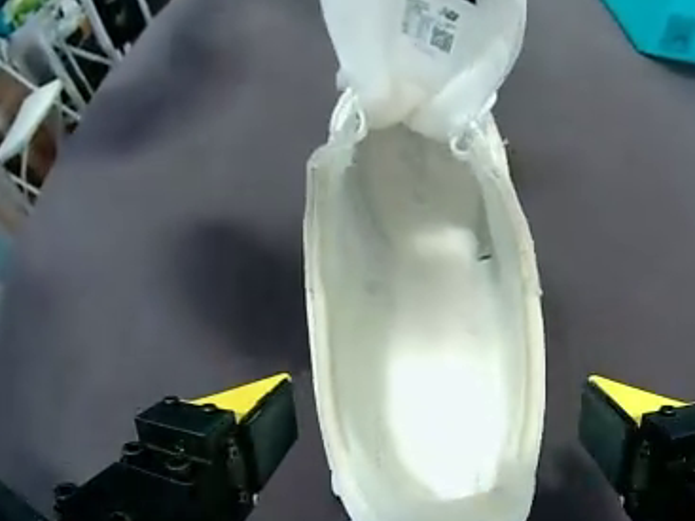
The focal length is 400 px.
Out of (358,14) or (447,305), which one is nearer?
(358,14)

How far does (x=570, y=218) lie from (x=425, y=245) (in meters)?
0.101

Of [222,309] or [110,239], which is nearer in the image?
[222,309]

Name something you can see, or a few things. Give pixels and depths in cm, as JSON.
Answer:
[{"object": "shoe", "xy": [423, 324], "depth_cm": 19.5}]

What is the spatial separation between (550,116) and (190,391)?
0.315 meters

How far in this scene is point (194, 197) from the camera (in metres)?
0.283

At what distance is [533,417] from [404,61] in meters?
0.140

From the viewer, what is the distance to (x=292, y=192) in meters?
0.268

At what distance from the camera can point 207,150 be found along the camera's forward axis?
30.6cm

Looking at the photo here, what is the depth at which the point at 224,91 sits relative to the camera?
0.340 metres

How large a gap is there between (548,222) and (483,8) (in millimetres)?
156

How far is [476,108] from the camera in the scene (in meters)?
0.130

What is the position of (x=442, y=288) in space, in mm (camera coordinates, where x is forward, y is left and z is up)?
(200, -48, -15)

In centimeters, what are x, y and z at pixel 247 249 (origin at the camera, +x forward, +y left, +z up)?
(25.4, 6.5, 0.7)

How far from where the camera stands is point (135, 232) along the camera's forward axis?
0.922 ft

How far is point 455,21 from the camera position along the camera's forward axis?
12.0 centimetres

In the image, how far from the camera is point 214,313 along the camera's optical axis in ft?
0.777
